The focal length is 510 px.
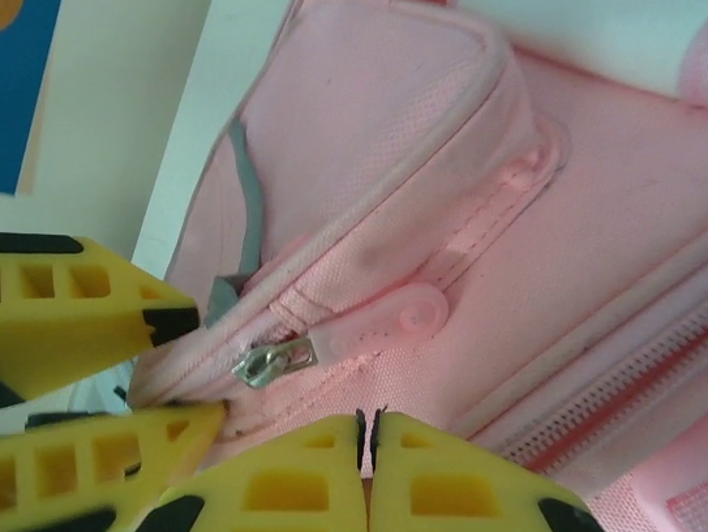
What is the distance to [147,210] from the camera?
0.62 meters

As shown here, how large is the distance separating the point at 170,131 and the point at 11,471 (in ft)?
1.96

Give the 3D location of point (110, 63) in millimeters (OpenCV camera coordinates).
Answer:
(-277, -231, 578)

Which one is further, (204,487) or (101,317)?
(101,317)

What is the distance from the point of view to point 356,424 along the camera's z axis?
0.282 feet

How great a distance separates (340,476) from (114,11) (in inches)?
25.03

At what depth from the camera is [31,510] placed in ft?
0.34

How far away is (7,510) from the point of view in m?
0.11

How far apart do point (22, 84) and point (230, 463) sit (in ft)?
2.03

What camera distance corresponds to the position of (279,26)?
44.7cm

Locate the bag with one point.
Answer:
[626, 179]

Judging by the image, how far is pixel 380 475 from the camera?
0.07 meters

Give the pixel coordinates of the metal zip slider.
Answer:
(261,364)

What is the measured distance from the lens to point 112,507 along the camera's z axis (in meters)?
0.11

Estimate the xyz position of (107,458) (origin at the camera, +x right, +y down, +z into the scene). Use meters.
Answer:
(-0.057, 0.045, 0.120)

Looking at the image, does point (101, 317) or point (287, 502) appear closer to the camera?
point (287, 502)

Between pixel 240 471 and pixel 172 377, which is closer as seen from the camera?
pixel 240 471

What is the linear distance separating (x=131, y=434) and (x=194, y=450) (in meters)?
0.02

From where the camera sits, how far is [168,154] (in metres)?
0.60
